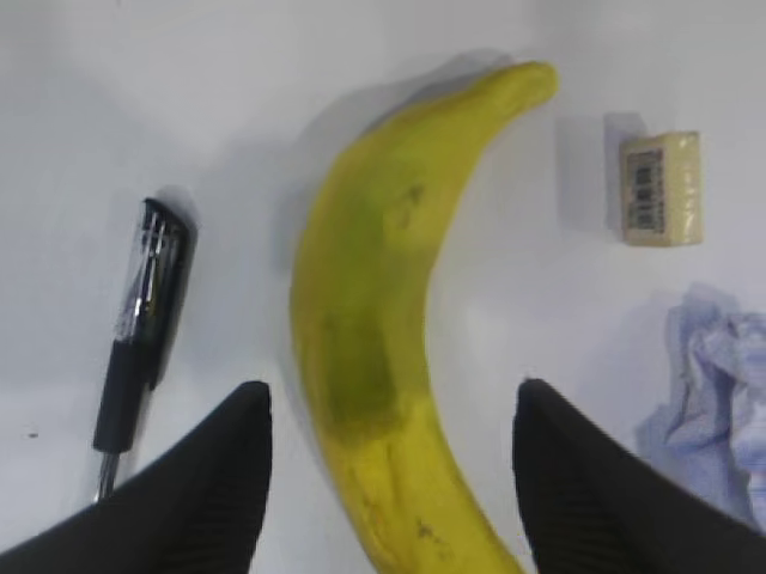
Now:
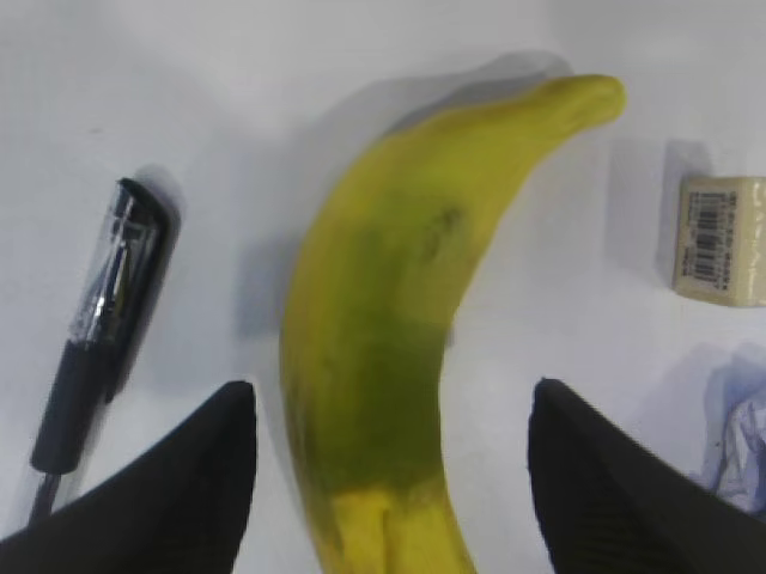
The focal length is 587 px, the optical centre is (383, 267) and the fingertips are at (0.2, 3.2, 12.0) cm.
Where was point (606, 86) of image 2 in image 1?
[538, 70]
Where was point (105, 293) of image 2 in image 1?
[141, 296]
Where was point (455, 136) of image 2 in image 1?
[414, 128]
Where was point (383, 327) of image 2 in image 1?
[371, 289]
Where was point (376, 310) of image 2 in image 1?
[363, 277]
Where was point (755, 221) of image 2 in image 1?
[683, 170]
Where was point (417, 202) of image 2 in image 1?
[387, 185]
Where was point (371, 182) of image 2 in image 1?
[349, 174]
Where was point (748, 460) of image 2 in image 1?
[705, 385]
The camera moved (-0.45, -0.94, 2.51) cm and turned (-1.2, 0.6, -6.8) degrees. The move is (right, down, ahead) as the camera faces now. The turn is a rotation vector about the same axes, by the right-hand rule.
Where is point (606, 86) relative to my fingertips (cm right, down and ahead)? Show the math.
Match in image 1: (538, 70)
Lens distortion: small
With the camera's turn undone = (538, 70) rotated by (1.2, -0.6, 6.8) degrees = (556, 76)
Shift in x = 556 - 606 = -50 px
Pixels from centre = 556 - 383 = 173 px
Depth = (focal length × move right - pixels from centre × move ahead) / shift = (587 × (-0.45) - 173 × 2.51) / (-50) = (-264.15 - 434.23) / (-50) = -698.38 / (-50) = 14.0 cm
Right of the camera = (x - centre x) × depth / focal length = (606 - 383) × 14.0 / 587 = 5.3 cm
Down from the camera = (y - centre y) × depth / focal length = (86 - 267) × 14.0 / 587 = -4.3 cm
Offset = (right, down, depth) - fingertips = (5.3, -4.3, 14.0) - (0.2, 3.2, 12.0) = (5.1, -7.5, 2.0) cm
Between the fingers? no
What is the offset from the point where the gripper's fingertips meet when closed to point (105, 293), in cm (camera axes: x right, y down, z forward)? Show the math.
Match in image 1: (141, 296)
Lens distortion: small
With the camera's turn undone = (141, 296) rotated by (1.2, -0.6, 6.8) degrees = (133, 254)
Shift in y = 254 - 293 = -39 px
Pixels from centre = 254 - 267 = -13 px
Depth = (focal length × move down - pixels from centre × move ahead) / shift = (587 × (-0.94) - (-13) × 2.51) / (-39) = (-551.78 - (-32.63)) / (-39) = -519.15 / (-39) = 13.3 cm
Right of the camera = (x - centre x) × depth / focal length = (105 - 383) × 13.3 / 587 = -6.3 cm
Down from the camera = (y - centre y) × depth / focal length = (293 - 267) × 13.3 / 587 = 0.6 cm
Offset = (right, down, depth) - fingertips = (-6.3, 0.6, 13.3) - (0.2, 3.2, 12.0) = (-6.5, -2.6, 1.3) cm
Between the fingers? no
